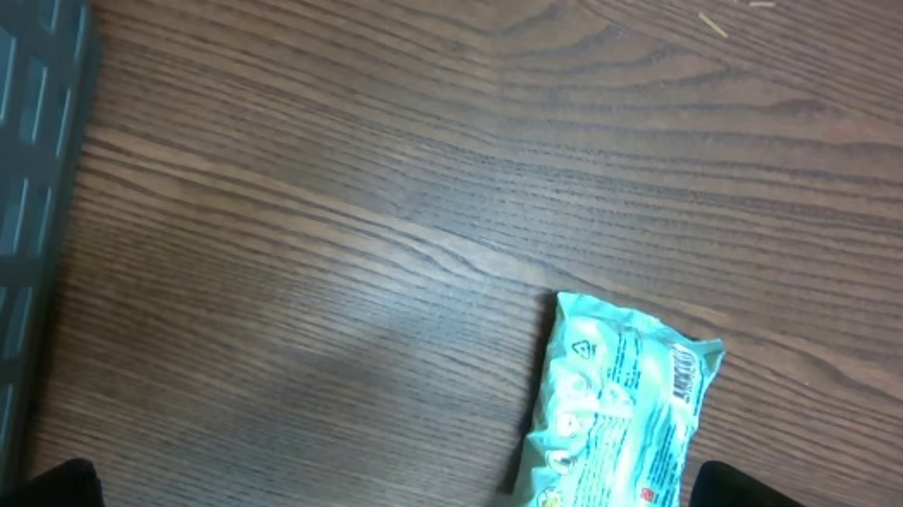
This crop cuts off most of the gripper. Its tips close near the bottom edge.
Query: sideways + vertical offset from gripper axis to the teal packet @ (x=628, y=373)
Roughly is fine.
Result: Shift 4 in to the right and 3 in down.
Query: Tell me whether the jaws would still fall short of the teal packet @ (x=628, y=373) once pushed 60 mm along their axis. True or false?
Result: true
